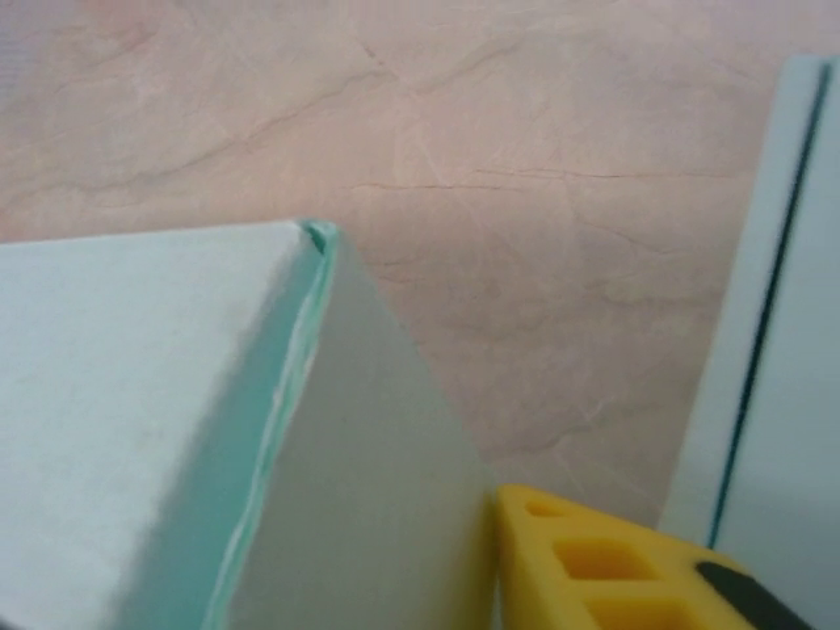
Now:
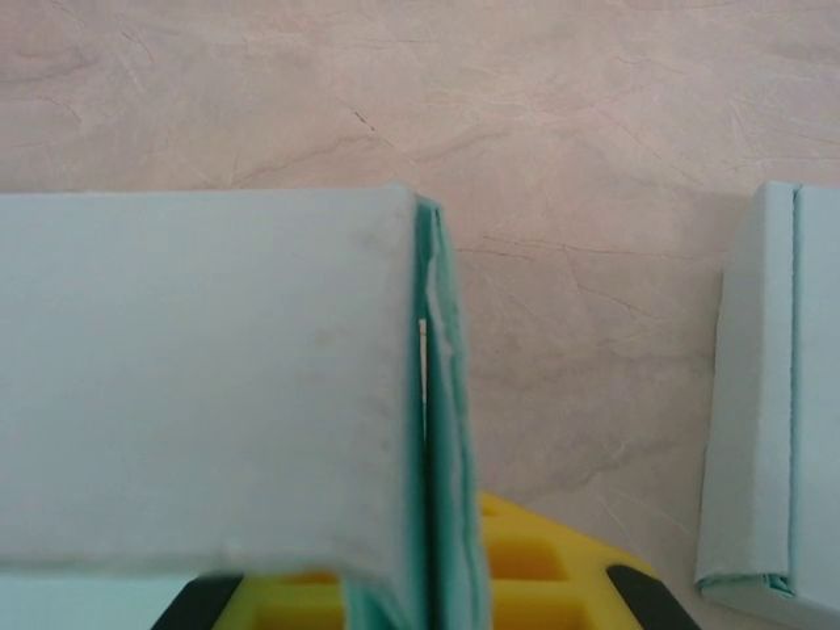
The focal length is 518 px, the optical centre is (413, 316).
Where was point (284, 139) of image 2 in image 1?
[298, 87]
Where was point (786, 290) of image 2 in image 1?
[779, 206]
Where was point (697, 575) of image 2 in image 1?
hidden
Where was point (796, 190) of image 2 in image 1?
[829, 65]
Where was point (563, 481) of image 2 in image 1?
[526, 442]
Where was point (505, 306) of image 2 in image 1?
[490, 247]
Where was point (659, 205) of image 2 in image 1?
[690, 112]
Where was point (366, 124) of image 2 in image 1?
[375, 58]
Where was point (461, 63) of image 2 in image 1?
out of view
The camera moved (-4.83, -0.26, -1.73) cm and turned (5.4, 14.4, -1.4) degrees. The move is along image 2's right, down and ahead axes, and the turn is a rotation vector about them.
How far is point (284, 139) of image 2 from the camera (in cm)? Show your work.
Match in image 1: (298, 87)
Lens distortion: small
Corrected for the turn = (298, 87) rotated by (-5.4, -14.4, 1.4) degrees = (163, 121)
Disparity in x = 163 - 284 = -121 px
Pixels from centre = 163 - 413 = -250 px
Depth = (focal length * move right - pixels from centre * move ahead) / disparity = (518 * (-4.83) - (-250) * (-1.73)) / (-121) = (-2501.94 - 432.5) / (-121) = -2934.44 / (-121) = 24.3 cm
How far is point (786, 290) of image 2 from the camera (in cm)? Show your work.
Match in image 1: (779, 206)
Lens distortion: small
Corrected for the turn = (779, 206) rotated by (-5.4, -14.4, 1.4) degrees = (608, 273)
Disparity in x = 608 - 786 = -178 px
Pixels from centre = 608 - 413 = 195 px
Depth = (focal length * move right - pixels from centre * move ahead) / disparity = (518 * (-4.83) - 195 * (-1.73)) / (-178) = (-2501.94 - (-337.35)) / (-178) = -2164.59 / (-178) = 12.2 cm
